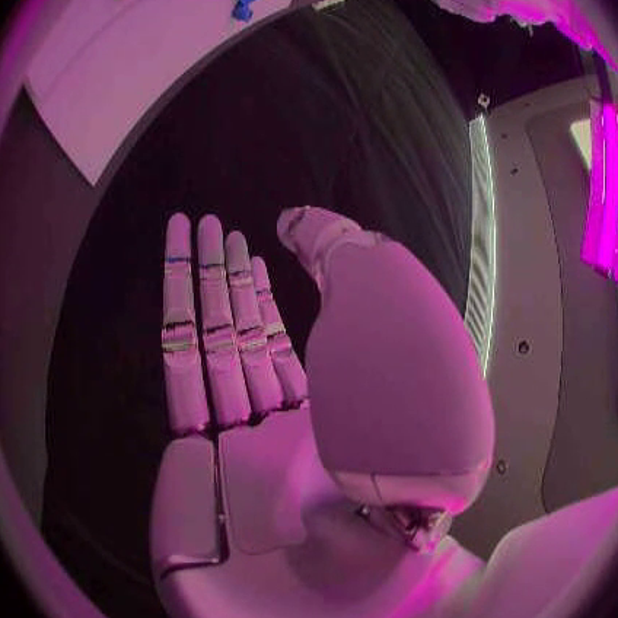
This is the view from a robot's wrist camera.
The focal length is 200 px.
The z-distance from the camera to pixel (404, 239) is 930 millimeters.
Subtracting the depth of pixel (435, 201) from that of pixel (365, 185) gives -290 millimeters.
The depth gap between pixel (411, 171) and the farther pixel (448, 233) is 243 millimeters.
